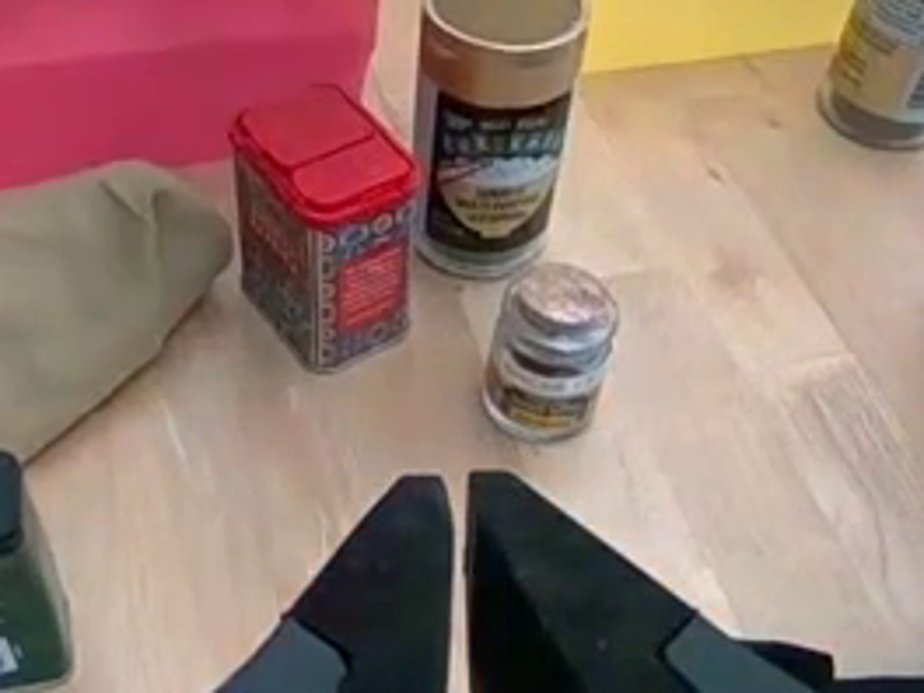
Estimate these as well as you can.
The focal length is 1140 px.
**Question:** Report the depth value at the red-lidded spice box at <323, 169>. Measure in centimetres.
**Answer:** 38.1 cm.

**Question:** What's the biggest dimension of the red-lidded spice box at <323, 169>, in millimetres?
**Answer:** 100 mm.

